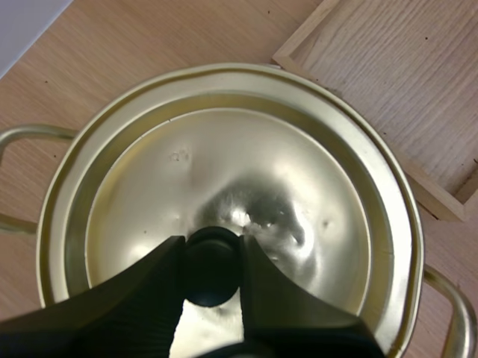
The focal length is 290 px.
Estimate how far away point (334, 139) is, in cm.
12.9
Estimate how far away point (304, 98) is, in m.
0.129
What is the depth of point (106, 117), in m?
0.134
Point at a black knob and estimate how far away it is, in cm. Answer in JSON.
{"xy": [213, 262], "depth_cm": 11.4}
